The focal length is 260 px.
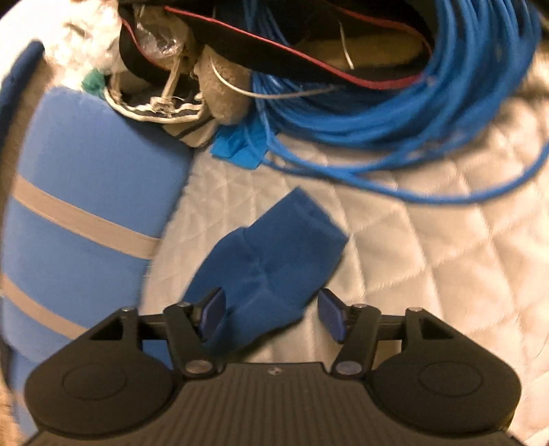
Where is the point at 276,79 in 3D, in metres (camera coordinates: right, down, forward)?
(0.001, -0.155, 0.223)

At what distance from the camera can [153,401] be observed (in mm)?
43

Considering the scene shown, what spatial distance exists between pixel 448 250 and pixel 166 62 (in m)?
0.371

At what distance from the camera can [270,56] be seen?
0.180m

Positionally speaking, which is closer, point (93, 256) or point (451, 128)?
point (451, 128)

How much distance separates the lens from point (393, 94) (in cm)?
16.0

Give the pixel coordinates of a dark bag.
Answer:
(292, 41)

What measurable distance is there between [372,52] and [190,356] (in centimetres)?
26.1

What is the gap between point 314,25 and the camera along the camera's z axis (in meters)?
0.201

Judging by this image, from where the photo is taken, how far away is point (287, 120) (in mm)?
234

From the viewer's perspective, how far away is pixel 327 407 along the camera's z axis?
0.044 metres

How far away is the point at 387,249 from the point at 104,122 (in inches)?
16.46

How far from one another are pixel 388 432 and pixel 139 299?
46.3cm

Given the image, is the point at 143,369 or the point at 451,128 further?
the point at 451,128

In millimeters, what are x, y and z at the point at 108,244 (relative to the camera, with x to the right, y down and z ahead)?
(-273, 17, 357)

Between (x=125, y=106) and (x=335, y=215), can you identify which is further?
(x=125, y=106)

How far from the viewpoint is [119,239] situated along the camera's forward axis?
364 millimetres

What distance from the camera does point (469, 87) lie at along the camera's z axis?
104 millimetres
